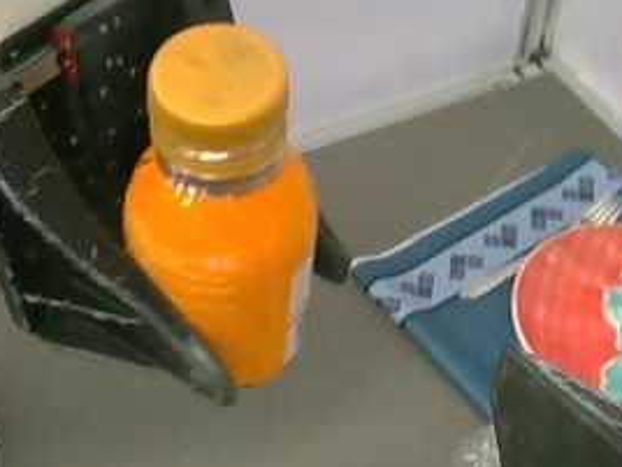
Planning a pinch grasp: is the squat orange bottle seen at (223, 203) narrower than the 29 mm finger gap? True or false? false
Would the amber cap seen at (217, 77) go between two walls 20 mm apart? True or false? false
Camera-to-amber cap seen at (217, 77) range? 252 mm
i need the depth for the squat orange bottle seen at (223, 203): 269 mm
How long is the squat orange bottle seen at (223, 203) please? 99 mm
